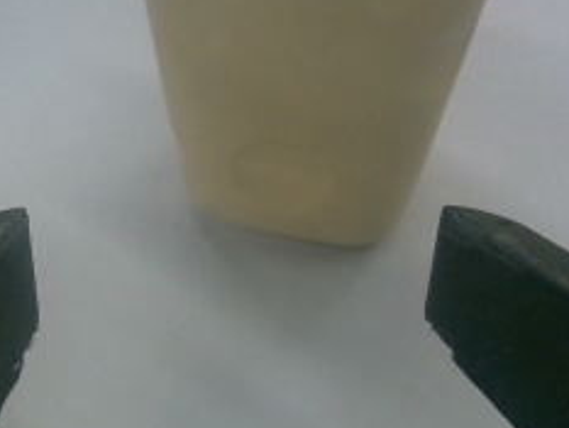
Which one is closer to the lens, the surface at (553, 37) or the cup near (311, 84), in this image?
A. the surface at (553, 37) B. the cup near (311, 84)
B. the cup near (311, 84)
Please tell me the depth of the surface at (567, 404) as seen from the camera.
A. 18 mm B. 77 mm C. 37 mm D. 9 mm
B. 77 mm
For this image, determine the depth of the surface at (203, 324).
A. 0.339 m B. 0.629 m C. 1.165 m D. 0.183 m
D. 0.183 m
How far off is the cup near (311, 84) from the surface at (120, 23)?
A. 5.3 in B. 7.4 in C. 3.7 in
B. 7.4 in
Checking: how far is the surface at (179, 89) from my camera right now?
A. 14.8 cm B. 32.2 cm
A. 14.8 cm
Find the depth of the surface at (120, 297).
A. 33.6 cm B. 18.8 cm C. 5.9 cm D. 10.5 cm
B. 18.8 cm
